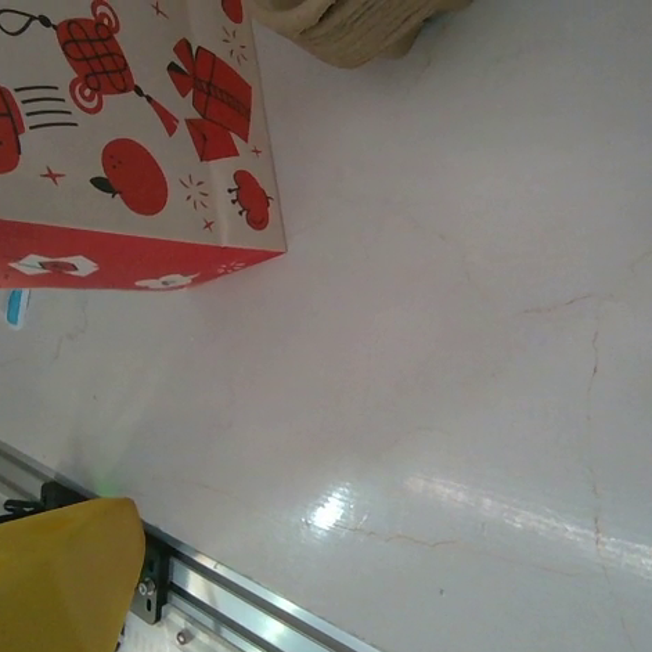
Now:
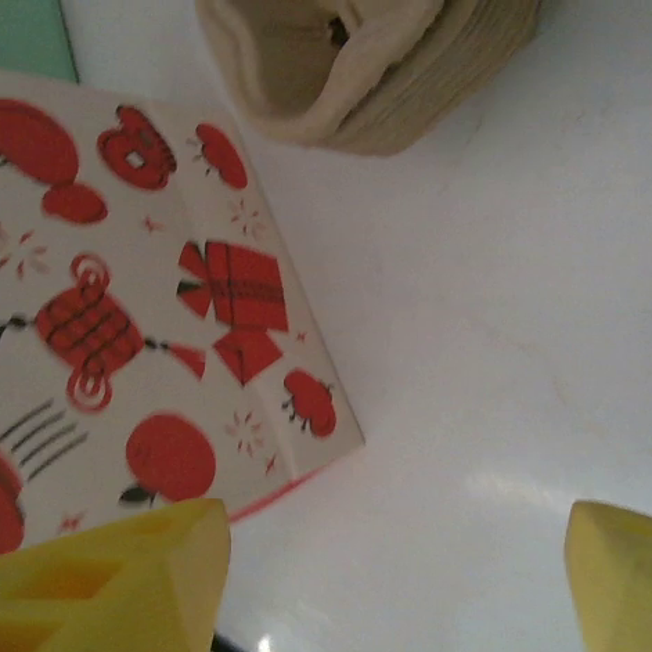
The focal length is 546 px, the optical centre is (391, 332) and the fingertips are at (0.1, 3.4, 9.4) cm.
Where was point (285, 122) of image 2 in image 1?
[281, 12]
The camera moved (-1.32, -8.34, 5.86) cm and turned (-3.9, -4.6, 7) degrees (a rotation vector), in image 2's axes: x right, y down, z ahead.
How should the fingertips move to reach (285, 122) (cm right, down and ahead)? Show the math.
Same point in image 1: (281, 12)
Lens distortion: small
With the camera's turn undone = (281, 12) rotated by (3.9, 4.6, -7) degrees = (281, -20)
Shift in y = -20 - 122 = -142 px
Pixels from centre = -20 - 332 = -352 px
Depth = (focal length × move down - pixels from centre × move ahead) / shift = (546 × (-8.34) - (-352) × 5.86) / (-142) = (-4553.64 - (-2062.72)) / (-142) = -2490.92 / (-142) = 17.5 cm
Right of the camera = (x - centre x) × depth / focal length = (285 - 391) × 17.5 / 546 = -3.4 cm
Down from the camera = (y - centre y) × depth / focal length = (122 - 332) × 17.5 / 546 = -6.7 cm
Offset = (right, down, depth) - fingertips = (-3.4, -6.7, 17.5) - (0.1, 3.4, 9.4) = (-3.5, -10.1, 8.1) cm
Would the fingertips close on that exact spot? no
